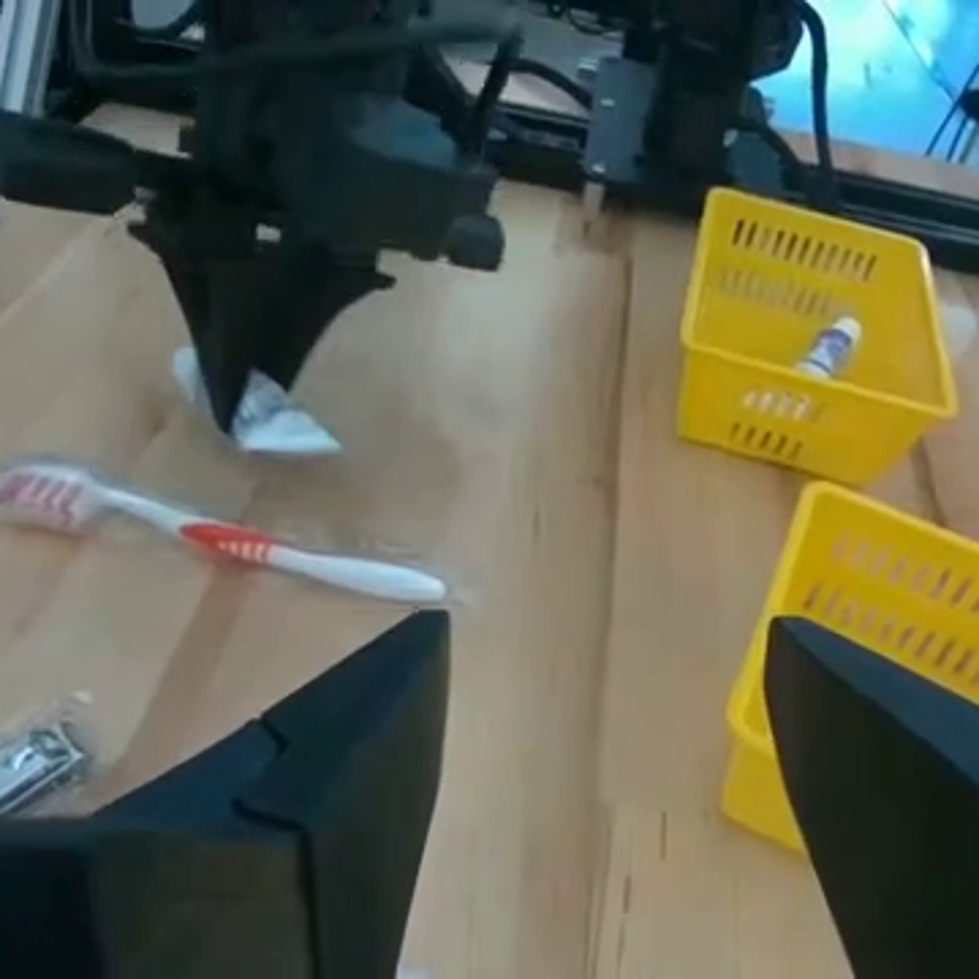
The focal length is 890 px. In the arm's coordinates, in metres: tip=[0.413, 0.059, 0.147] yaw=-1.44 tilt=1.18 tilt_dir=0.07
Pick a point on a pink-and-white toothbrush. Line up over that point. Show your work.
Pink-and-white toothbrush: at (50, 493)
Where the gripper would land: below the picture
Gap right in the picture ≈ -0.159 m
Gap up in the picture ≈ 0.155 m
Picture right, in the arm's axes = (cos(yaw), sin(yaw)) = (cos(-1.44), sin(-1.44)) = (0.130, -0.991)
Picture up, in the arm's axes = (-sin(yaw), cos(yaw)) = (0.991, 0.130)
Move = gap right * picture right + gap up * picture up = -0.159 * (0.130, -0.991) + 0.155 * (0.991, 0.130) = (0.133, 0.178) m
Target = tip + move = (0.413, 0.059) + (0.133, 0.178) = (0.546, 0.237) m
Distance to move = sqrt(0.133^2 + 0.178^2) = 0.222 m
Lined up before moving (within 0.02 m)? 0.222 >= 0.02, so no
